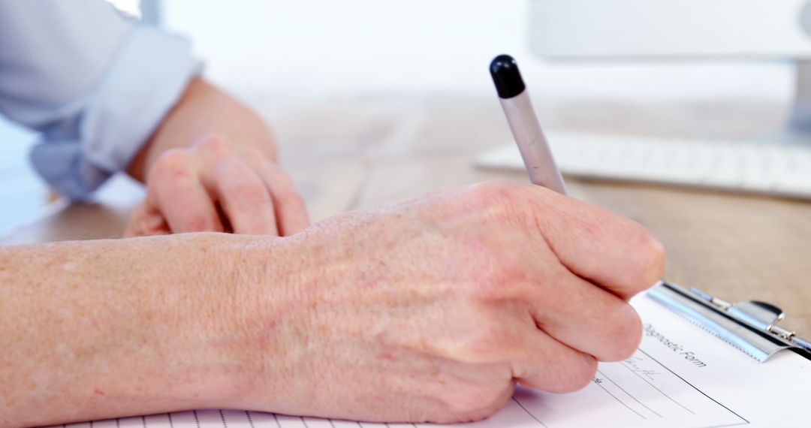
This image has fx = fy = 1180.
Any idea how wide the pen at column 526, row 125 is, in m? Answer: 0.009 m
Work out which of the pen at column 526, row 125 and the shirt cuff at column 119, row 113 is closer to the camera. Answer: the pen
